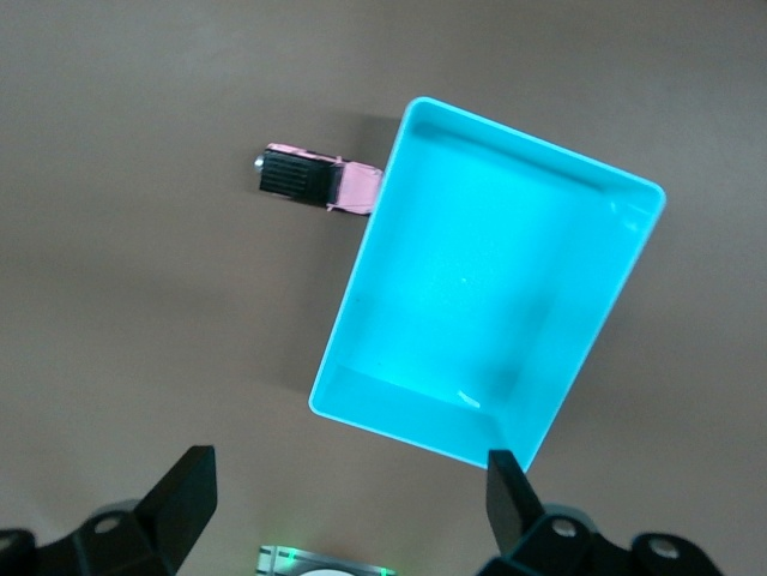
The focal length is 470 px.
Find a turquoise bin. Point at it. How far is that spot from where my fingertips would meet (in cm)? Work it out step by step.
Where the fingertips would meet: at (356, 459), depth ≈ 16.4 cm
Turquoise bin: at (505, 240), depth ≈ 50.7 cm
Ahead = object depth - fingertip depth = 50.7 - 16.4 = 34.3 cm
Right of the fingertips ≈ 14.0 cm
Down from the fingertips ≈ -11.4 cm
Total distance = √(ahead² + right² + down²) = √(34.3² + 14.0² + (-11.4)²) = 38.8 cm
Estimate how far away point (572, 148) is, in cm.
48.2
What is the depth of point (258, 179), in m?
0.503
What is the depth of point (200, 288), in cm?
53.6
